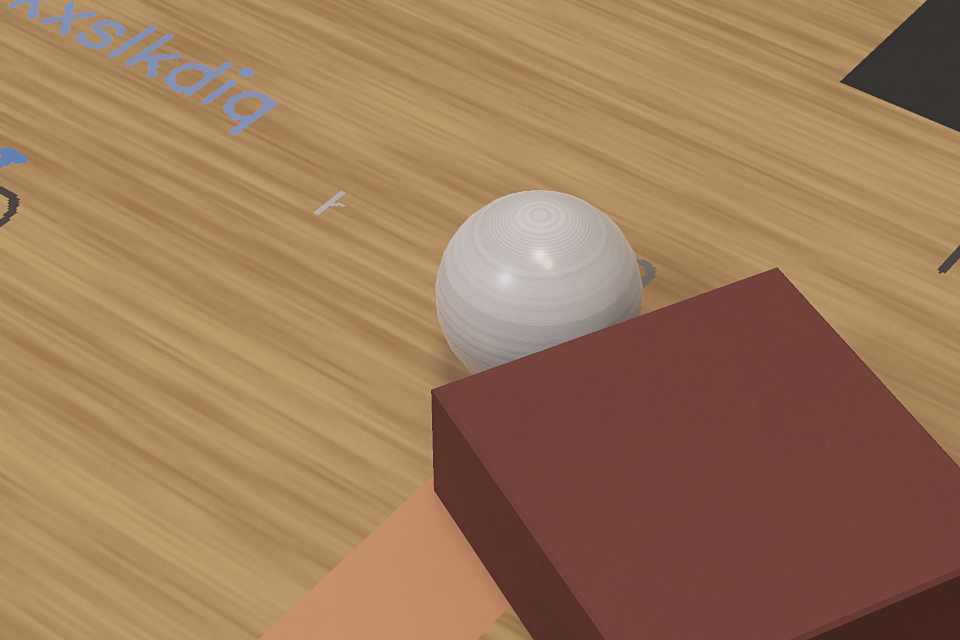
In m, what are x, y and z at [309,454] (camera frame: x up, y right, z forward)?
(-0.026, -0.033, 0.425)

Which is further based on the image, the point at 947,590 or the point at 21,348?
the point at 21,348

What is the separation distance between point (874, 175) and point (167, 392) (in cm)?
16.2

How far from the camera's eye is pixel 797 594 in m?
0.362

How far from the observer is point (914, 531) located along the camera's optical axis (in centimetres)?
37.2

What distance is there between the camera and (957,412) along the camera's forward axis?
1.418ft

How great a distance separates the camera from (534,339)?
0.410 m

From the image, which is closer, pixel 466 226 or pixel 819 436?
pixel 819 436

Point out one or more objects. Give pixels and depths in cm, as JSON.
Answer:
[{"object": "ball", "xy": [533, 278], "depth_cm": 40.8}]

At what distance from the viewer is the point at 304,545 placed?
1.338ft

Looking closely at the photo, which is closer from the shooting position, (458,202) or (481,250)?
(481,250)

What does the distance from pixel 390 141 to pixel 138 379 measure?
0.293 feet

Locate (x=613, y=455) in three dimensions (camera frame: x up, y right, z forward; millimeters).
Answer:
(-23, 23, 385)

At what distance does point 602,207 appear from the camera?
18.82 inches

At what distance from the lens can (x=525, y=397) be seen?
1.299 ft

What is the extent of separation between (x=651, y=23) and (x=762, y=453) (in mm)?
170

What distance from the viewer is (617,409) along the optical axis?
1.291 ft

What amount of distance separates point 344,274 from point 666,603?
13.0cm
